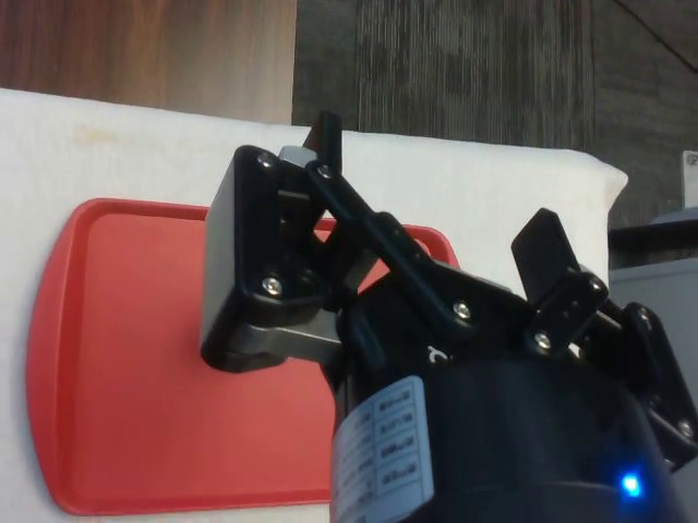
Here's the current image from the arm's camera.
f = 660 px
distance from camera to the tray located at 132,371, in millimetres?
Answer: 567 millimetres
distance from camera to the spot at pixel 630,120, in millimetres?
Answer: 1726 millimetres
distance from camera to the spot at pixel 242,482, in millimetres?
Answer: 586 millimetres
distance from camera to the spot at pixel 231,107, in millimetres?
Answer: 644 millimetres
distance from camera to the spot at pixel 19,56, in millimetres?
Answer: 590 millimetres
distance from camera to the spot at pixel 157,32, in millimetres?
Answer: 630 millimetres
